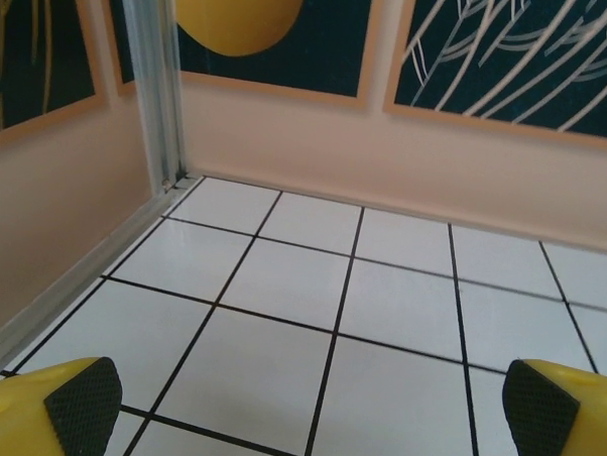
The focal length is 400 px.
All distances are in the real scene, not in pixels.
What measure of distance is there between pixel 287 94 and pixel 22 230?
11.79 inches

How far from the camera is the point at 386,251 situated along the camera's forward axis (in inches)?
15.87

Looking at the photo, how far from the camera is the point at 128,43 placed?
432 millimetres

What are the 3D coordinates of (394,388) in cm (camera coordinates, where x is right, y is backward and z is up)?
(6.3, -27.3, -11.1)

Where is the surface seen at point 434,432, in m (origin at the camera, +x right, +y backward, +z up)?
(0.083, -0.249, -0.130)

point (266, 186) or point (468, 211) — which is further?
point (266, 186)

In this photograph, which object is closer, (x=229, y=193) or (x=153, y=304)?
(x=153, y=304)

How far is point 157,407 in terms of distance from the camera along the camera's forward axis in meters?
0.25

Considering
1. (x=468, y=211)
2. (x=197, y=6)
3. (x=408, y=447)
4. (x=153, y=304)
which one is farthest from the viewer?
(x=468, y=211)

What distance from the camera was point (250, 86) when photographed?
1.545 feet

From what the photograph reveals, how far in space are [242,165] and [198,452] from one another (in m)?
0.37

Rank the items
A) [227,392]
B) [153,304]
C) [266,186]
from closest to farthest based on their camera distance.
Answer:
[227,392] → [153,304] → [266,186]

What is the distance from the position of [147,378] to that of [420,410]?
18.3 cm

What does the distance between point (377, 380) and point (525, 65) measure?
0.34 m

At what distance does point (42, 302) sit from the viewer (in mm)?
318

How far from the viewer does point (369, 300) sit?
1.129ft

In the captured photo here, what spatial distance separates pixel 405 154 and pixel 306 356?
11.04 inches

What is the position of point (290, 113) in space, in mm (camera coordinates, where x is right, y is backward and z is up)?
(-15, -477, 136)

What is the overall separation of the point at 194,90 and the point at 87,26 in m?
0.14

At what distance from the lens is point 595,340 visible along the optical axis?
0.33 m

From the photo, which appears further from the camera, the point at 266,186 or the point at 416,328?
the point at 266,186

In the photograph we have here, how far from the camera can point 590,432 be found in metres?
0.07

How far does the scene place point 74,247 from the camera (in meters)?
0.38
